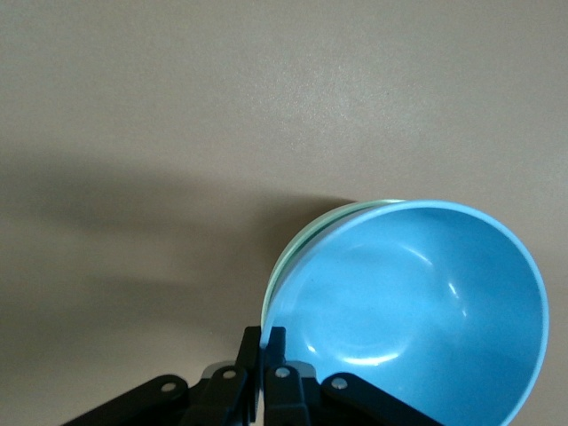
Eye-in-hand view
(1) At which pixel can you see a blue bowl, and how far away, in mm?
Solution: (417, 311), 180 millimetres
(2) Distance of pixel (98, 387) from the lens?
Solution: approximately 230 millimetres
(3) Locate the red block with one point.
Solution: This image doesn't seem to have a red block in it.
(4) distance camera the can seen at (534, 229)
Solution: I can't tell, because I don't see any can.
